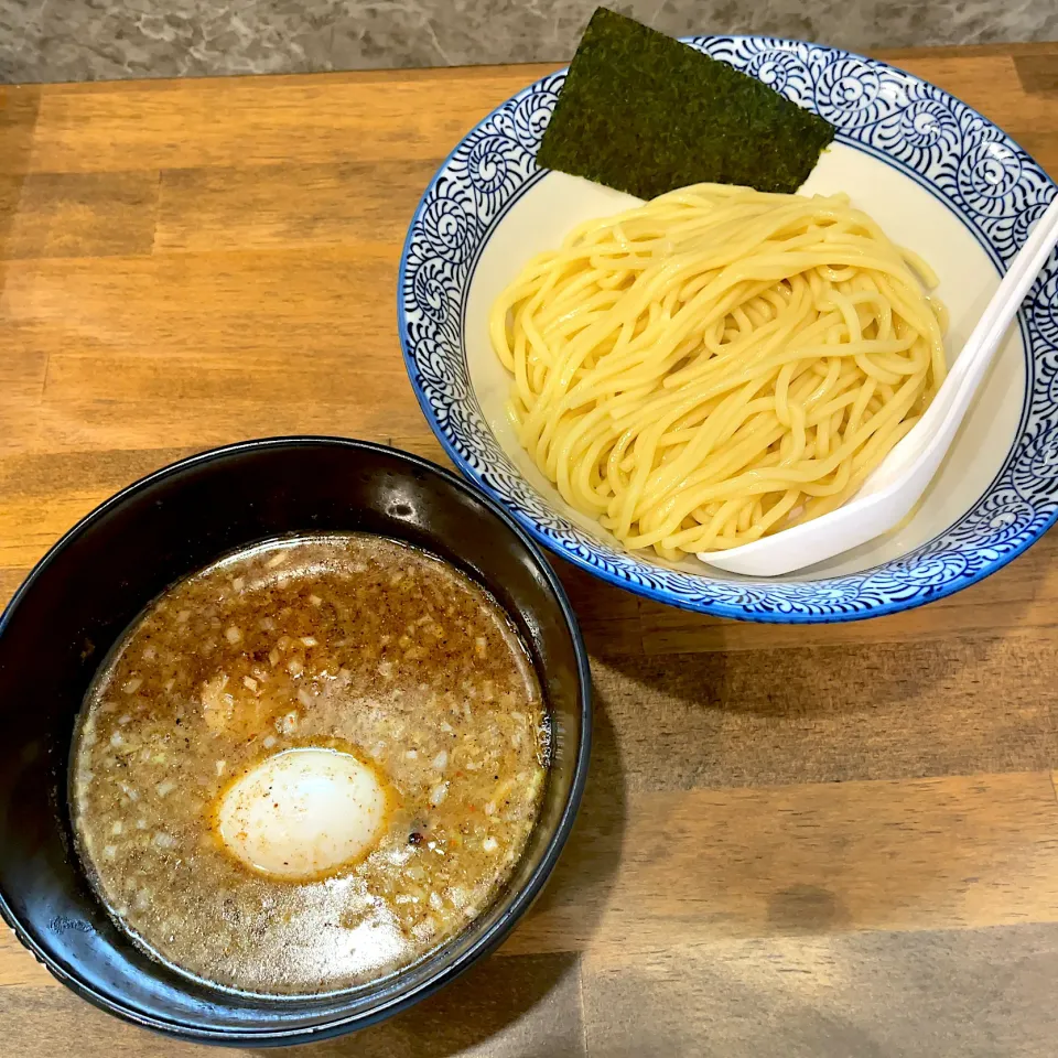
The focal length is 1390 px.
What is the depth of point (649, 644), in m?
0.433
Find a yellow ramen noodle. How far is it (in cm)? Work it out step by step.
Location: (718, 363)
Endpoints: (513, 402), (942, 320)
Size in pixels = sqrt((942 - 513)^2 + (402 - 320)^2) = 437 px
Physical size ≈ 13.7 cm
Depth = focal length * physical size / size in pixels = 1390 * 13.7 / 437 = 43.6 cm
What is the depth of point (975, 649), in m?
0.434
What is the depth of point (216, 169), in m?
0.531
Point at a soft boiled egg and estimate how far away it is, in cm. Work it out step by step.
Location: (303, 813)
Endpoints: (217, 831), (385, 796)
Size in pixels = sqrt((385 - 217)^2 + (831 - 796)^2) = 172 px
Physical size ≈ 4.6 cm
Depth = focal length * physical size / size in pixels = 1390 * 4.6 / 172 = 37.2 cm
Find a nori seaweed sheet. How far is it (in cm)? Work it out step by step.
Location: (673, 118)
Endpoints: (559, 94), (821, 149)
Size in pixels = sqrt((821 - 559)^2 + (149 - 94)^2) = 268 px
Physical size ≈ 8.8 cm
Depth = focal length * physical size / size in pixels = 1390 * 8.8 / 268 = 45.6 cm
